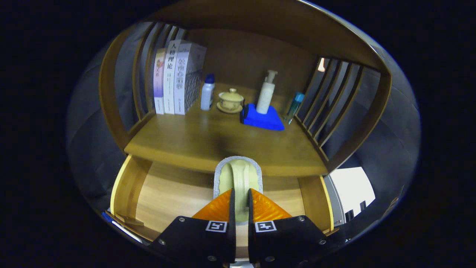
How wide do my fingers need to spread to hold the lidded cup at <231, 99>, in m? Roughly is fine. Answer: It measures about 0.08 m.
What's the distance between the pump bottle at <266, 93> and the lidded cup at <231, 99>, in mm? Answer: Straight line: 119 mm.
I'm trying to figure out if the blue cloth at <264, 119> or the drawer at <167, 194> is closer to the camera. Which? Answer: Should be the drawer.
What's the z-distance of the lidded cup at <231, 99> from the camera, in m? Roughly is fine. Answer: Maybe 0.34 m.
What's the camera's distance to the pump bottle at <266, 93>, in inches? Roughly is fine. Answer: The depth is 14 in.
